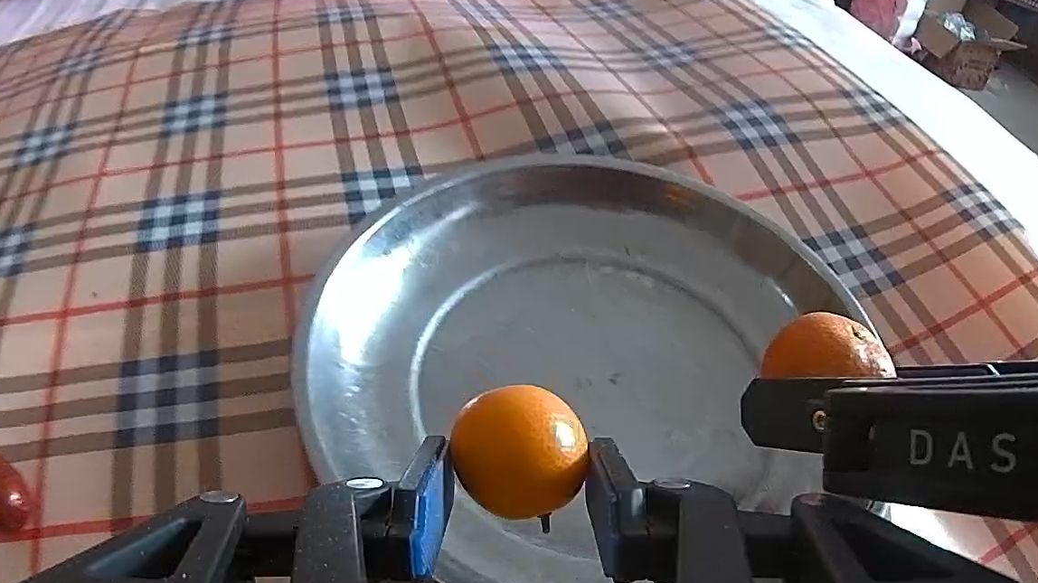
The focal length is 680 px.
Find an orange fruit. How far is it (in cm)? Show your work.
Position in the image: (518, 443)
Edges: (506, 386), (533, 517)
Span in pixels = √((533 - 506)² + (517 - 386)²) = 134 px
True span ≈ 2.9 cm
Distance from the camera = focal length × true span / span in pixels = 680 × 2.9 / 134 = 14.7 cm
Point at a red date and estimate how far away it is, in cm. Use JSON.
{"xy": [1, 495], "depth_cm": 15.6}
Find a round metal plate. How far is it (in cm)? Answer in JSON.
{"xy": [634, 292], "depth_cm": 27.8}
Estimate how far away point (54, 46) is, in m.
0.40
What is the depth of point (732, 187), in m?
0.31
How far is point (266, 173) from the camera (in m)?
0.31
